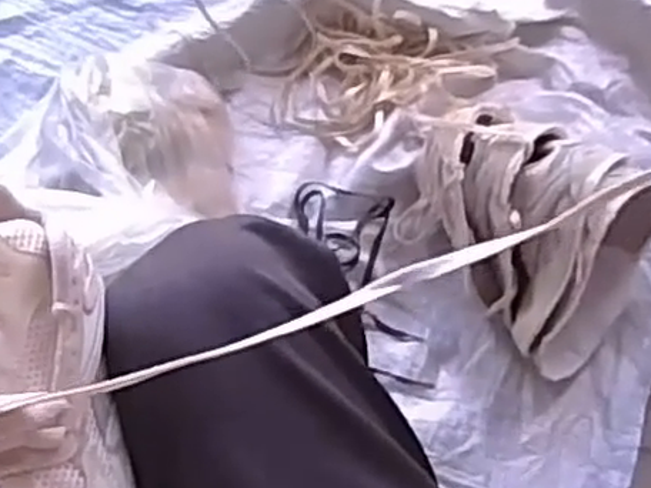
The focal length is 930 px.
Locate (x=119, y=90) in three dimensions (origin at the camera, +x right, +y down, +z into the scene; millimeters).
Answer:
(-200, -147, 891)

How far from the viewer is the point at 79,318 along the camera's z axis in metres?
0.405

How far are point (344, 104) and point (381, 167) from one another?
0.341 ft

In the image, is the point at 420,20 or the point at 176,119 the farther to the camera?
the point at 420,20

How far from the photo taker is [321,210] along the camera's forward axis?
1044 millimetres

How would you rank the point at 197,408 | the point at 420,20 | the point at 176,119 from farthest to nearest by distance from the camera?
the point at 420,20
the point at 176,119
the point at 197,408

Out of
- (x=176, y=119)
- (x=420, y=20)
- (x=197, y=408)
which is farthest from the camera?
(x=420, y=20)

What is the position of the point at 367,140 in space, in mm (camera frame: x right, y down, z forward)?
(42, -113, 1069)

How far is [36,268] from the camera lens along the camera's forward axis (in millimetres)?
411

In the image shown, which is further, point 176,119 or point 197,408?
point 176,119

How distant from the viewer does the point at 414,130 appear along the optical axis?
1083 millimetres

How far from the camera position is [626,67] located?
1172 millimetres

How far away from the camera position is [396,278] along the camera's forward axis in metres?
0.414

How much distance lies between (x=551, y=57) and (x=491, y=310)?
332mm

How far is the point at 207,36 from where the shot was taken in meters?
1.086

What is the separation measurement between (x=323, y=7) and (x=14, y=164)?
1.335 ft

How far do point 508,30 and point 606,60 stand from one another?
0.130 m

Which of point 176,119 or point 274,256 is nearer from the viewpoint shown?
point 274,256

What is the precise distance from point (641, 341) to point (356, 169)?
1.136ft

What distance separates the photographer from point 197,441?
414mm

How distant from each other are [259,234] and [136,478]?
132 mm

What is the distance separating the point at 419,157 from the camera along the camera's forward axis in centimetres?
106.0

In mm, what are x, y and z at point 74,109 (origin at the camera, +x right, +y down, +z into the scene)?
(-236, -126, 860)
